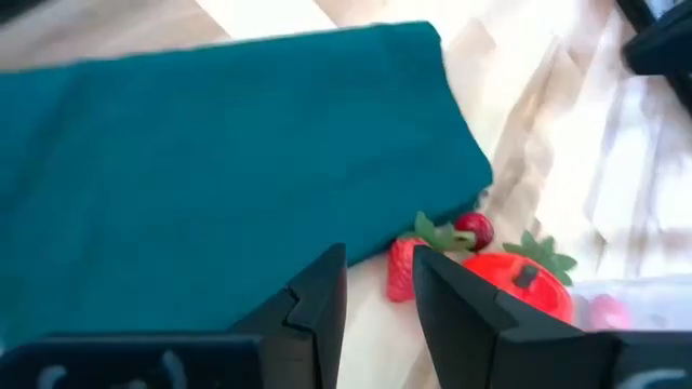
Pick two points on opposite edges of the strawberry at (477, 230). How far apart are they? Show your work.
Actual size ≈ 2.2 cm
Edges: (464, 214), (488, 244)
Size in pixels = √((488 − 464)² + (244 − 214)²) = 38 px
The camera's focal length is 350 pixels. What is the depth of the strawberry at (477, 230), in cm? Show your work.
Distance = focal length × actual size ÷ size in pixels = 350 × 2.2 ÷ 38 = 20.3 cm
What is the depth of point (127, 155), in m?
0.13
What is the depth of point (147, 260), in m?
0.13
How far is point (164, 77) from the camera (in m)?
0.14
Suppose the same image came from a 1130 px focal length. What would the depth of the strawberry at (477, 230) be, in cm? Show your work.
Distance = focal length × actual size ÷ size in pixels = 1130 × 2.2 ÷ 38 = 65.4 cm
